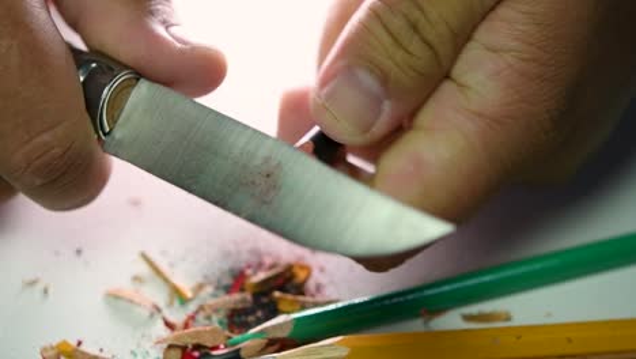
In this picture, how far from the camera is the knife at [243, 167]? 28.8 centimeters
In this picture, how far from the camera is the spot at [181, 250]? 36.0 centimeters
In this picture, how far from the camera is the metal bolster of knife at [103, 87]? 30.1 centimeters
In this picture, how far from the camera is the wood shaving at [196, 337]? 32.4 centimeters
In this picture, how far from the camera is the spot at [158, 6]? 34.2 centimeters
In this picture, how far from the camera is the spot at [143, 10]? 33.6 centimeters
